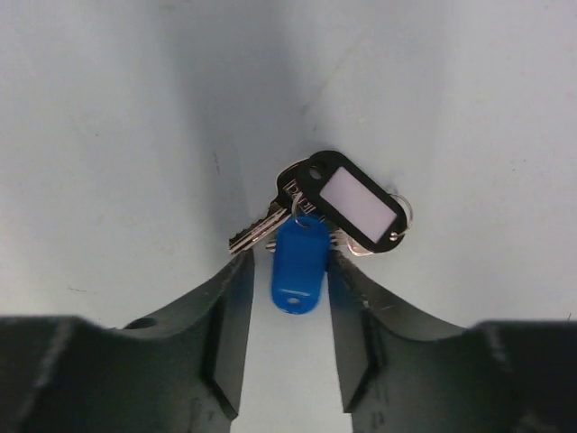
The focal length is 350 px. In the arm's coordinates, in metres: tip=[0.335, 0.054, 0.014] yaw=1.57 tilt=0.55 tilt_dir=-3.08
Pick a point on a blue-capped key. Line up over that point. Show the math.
Blue-capped key: at (303, 239)
Going straight down, the gripper lands at: (289, 258)
Offset right in the picture ≈ 0.006 m
Offset up in the picture ≈ 0.013 m
Picture right, in the arm's axes = (cos(yaw), sin(yaw)) = (cos(1.57), sin(1.57)) = (0.001, 1.000)
Picture up, in the arm's axes = (-sin(yaw), cos(yaw)) = (-1.000, 0.001)
Move = offset right * picture right + offset up * picture up = 0.006 * (0.001, 1.000) + 0.013 * (-1.000, 0.001) = (-0.013, 0.006) m
Target = tip + move = (0.335, 0.054) + (-0.013, 0.006) = (0.322, 0.060) m
Distance to move = sqrt((-0.013)^2 + 0.006^2) = 0.014 m
Lined up to begin with (within 0.02 m)? 0.014 < 0.02, so yes
